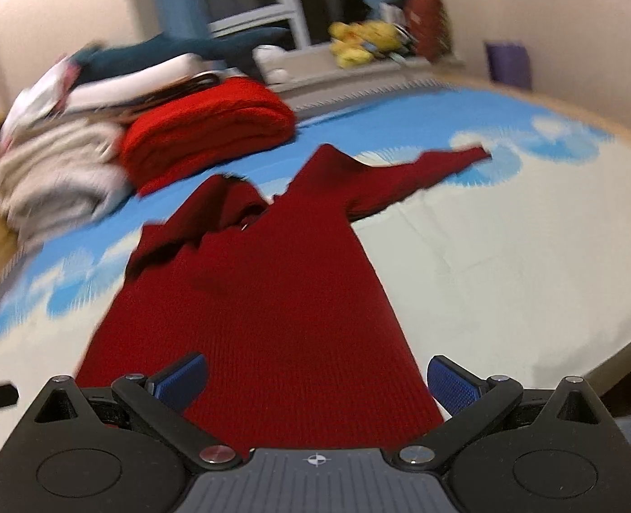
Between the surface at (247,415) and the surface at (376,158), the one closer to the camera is the surface at (247,415).
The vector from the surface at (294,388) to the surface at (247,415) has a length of 53 millimetres.
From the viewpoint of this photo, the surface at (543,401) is 72 millimetres away.
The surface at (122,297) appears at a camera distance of 509 millimetres.
